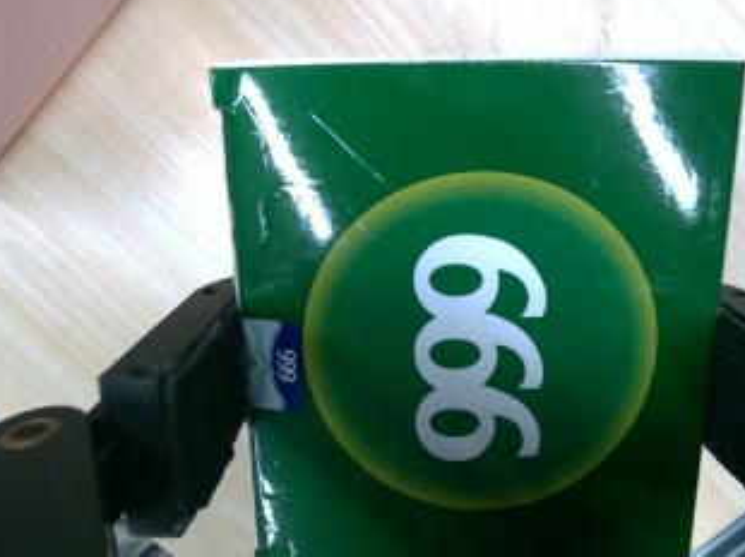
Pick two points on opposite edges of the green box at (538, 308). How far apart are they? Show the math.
Physical size ≈ 7.0 cm
Endpoints: (241, 308), (717, 308)
Apparent size = 717 - 241 = 476 px
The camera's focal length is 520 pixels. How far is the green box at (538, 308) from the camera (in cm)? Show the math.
Depth = focal length · physical size / apparent size = 520 · 7.0 / 476 = 7.6 cm
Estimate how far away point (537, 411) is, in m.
0.079
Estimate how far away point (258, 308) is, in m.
0.079
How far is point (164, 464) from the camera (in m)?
0.065
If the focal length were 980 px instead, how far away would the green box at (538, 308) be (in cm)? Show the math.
Depth = focal length · physical size / apparent size = 980 · 7.0 / 476 = 14.4 cm
